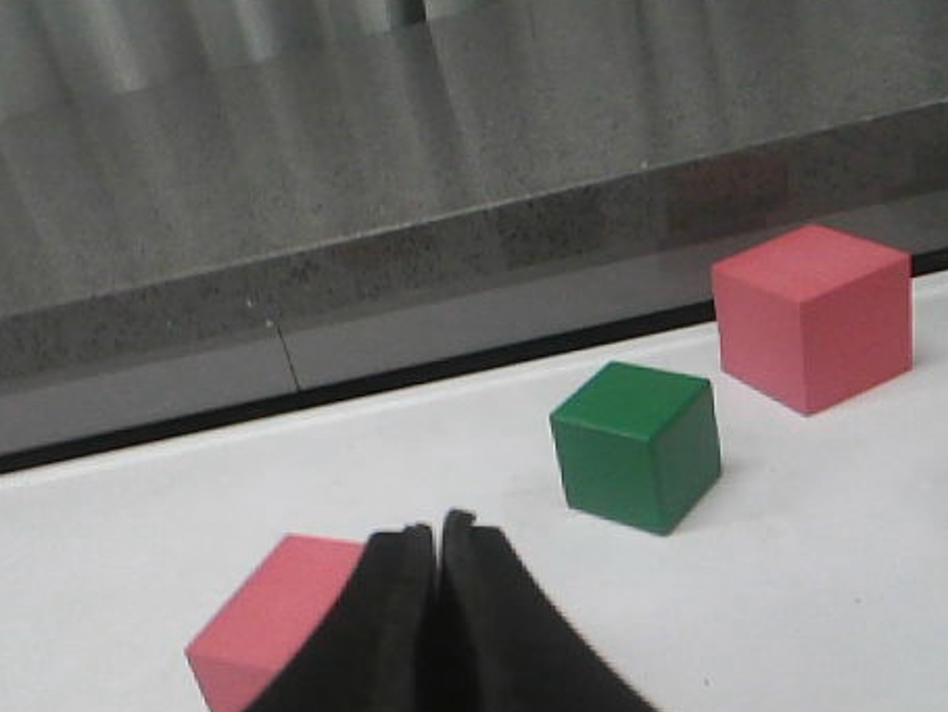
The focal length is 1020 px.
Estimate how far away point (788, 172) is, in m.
0.52
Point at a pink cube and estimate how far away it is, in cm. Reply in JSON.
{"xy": [811, 301], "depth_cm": 44.1}
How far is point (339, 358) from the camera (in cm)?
57.8
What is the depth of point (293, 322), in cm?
55.4
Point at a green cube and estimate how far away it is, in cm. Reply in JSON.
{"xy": [633, 435], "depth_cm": 39.8}
